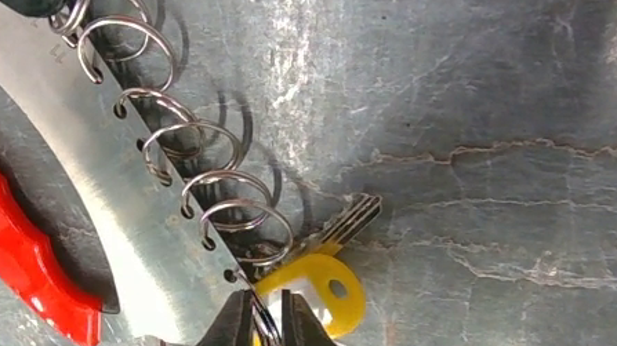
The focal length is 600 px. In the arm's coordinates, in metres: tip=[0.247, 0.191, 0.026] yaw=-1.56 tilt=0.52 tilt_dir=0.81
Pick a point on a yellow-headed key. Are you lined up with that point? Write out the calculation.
Yellow-headed key: at (320, 290)
Going straight down, the gripper lands at: (282, 283)
Offset right in the image ≈ 0.013 m
Offset up in the image ≈ 0.007 m
Image right, in the arm's axes = (cos(yaw), sin(yaw)) = (cos(-1.56), sin(-1.56)) = (0.011, -1.000)
Image up, in the arm's axes = (-sin(yaw), cos(yaw)) = (1.000, 0.011)
Move = offset right * image right + offset up * image up = 0.013 * (0.011, -1.000) + 0.007 * (1.000, 0.011) = (0.007, -0.013) m
Goal = tip + move = (0.247, 0.191) + (0.007, -0.013) = (0.254, 0.178) m
Length of the move = sqrt(0.007^2 + (-0.013)^2) = 0.015 m
Lined up (within 0.02 m)? 0.015 < 0.02, so yes
